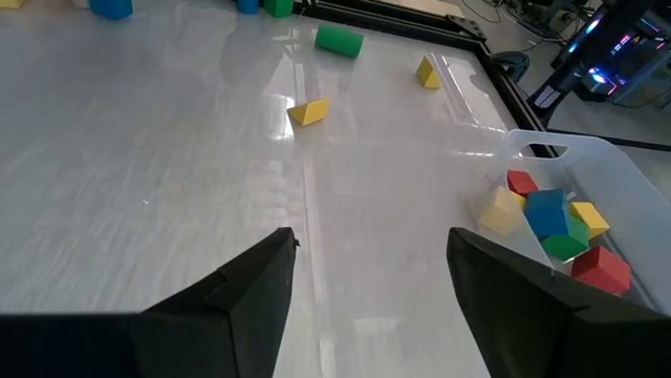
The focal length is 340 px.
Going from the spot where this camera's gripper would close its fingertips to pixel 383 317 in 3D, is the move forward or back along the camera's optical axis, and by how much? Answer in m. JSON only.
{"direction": "forward", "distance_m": 0.149}

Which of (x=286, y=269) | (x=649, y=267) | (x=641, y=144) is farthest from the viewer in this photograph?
(x=641, y=144)

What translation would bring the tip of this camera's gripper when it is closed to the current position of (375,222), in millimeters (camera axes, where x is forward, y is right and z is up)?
(203, 27, -11)

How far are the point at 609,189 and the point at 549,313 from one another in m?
0.372

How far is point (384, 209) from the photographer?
32.3 cm

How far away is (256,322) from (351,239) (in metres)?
0.224

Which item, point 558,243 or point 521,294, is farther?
point 558,243

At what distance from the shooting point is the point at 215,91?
1.187 feet

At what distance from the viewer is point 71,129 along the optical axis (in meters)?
0.287

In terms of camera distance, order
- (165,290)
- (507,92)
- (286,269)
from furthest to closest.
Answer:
(507,92) > (165,290) > (286,269)

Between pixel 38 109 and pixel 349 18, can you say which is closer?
pixel 38 109

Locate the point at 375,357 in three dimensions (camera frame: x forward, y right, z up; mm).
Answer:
(239, 29, -118)

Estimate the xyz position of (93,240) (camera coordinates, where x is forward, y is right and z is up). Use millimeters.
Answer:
(236, -168, -36)

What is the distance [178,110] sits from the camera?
0.331 m

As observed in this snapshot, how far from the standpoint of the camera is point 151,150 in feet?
0.967

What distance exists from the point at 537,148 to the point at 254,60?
14.88 inches

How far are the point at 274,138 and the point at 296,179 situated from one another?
0.177 feet

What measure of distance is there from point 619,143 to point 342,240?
286.2 cm

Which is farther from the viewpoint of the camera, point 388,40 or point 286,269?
point 388,40

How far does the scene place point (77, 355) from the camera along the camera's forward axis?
0.036 metres

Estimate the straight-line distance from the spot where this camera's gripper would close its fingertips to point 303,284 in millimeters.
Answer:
162

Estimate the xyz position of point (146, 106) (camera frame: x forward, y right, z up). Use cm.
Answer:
(32.4, -18.0, 7.9)

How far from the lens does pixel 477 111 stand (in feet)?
1.548

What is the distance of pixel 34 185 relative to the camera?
0.250 meters

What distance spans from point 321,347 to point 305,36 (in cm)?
40.8

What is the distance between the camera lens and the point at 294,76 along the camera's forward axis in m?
0.414

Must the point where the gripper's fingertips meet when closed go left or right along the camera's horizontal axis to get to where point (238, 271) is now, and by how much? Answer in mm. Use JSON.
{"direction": "left", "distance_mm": 32}
